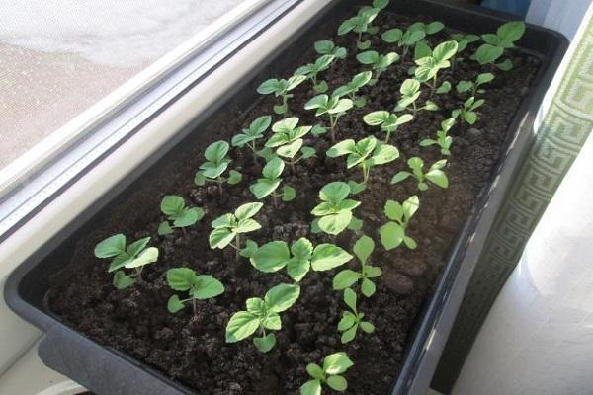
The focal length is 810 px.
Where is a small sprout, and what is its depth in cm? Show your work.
Pixel: (298, 258)
Edge pixels: (251, 258), (351, 257)
Size in pixels = sqrt((351 - 251)^2 + (258 - 257)^2) = 100 px
True size: about 5.2 cm
Distance = focal length * true size / size in pixels = 810 * 5.2 / 100 = 42.1 cm
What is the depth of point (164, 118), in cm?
48.6
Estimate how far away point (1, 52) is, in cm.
40.4
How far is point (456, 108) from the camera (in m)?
0.545
